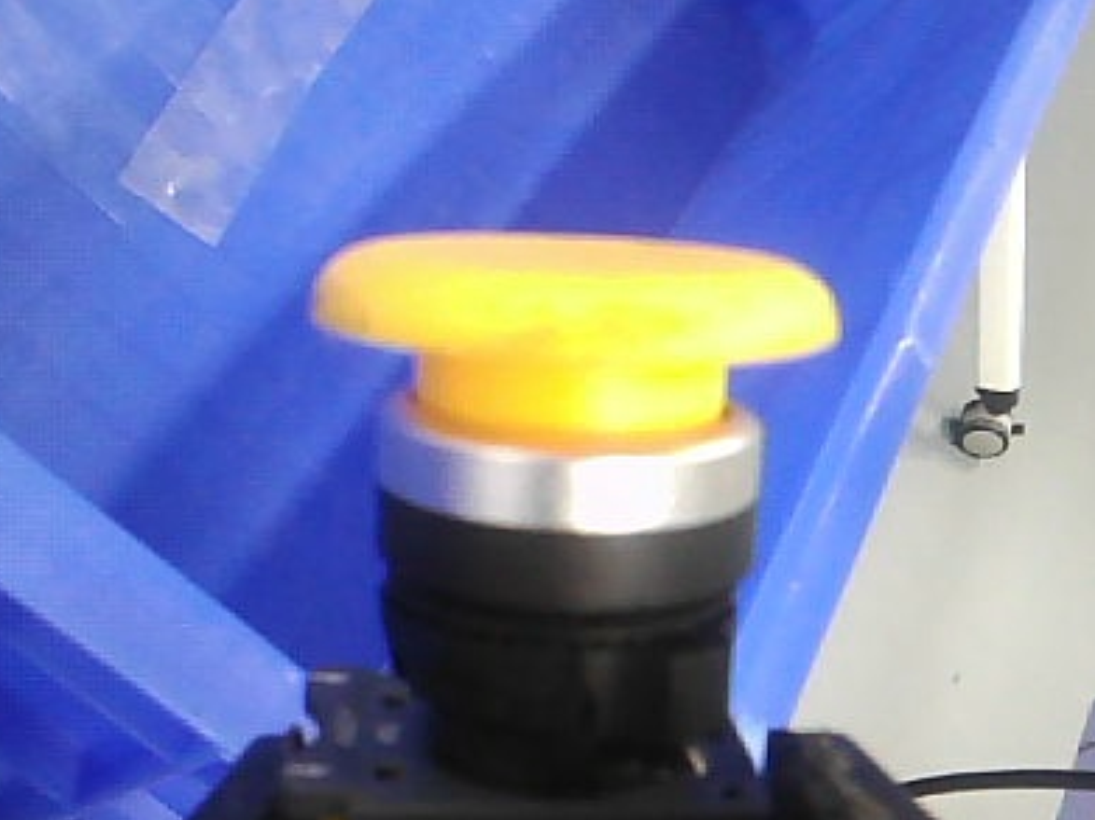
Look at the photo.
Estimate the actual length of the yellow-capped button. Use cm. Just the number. 3.6
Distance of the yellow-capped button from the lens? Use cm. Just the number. 9.7
